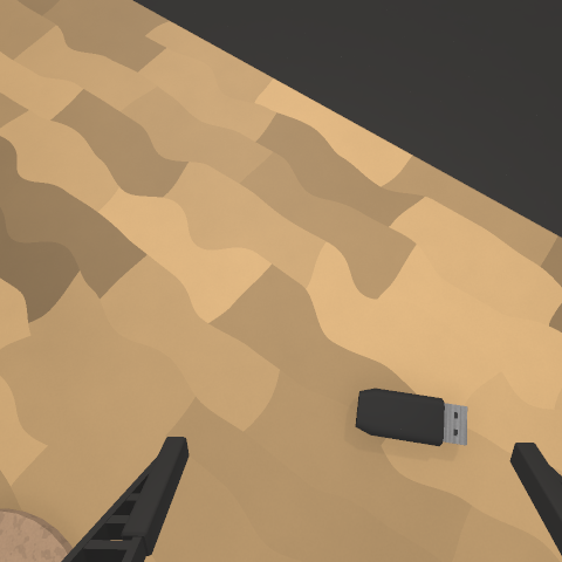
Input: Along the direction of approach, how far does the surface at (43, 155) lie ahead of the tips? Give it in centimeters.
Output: 13.1 centimeters
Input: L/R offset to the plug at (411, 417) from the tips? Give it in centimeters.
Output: right 2.6 centimeters
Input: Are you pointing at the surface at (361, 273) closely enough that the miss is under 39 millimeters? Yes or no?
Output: yes
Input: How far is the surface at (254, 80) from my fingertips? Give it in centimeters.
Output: 20.0 centimeters
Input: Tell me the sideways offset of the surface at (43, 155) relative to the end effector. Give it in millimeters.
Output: left 155 millimeters
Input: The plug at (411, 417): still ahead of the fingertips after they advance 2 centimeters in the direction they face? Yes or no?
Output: yes
